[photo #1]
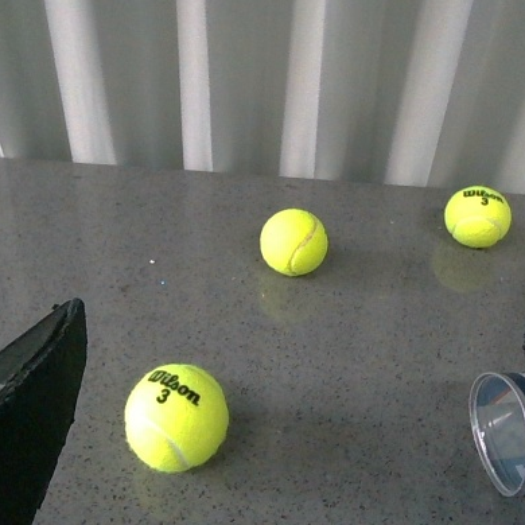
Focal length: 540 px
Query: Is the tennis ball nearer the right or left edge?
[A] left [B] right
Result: A
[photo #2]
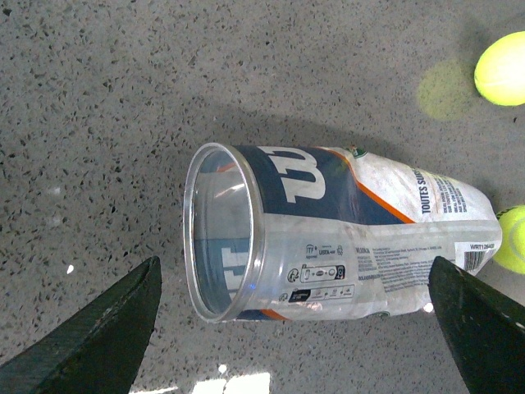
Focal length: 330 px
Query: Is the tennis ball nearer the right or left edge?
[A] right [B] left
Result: A
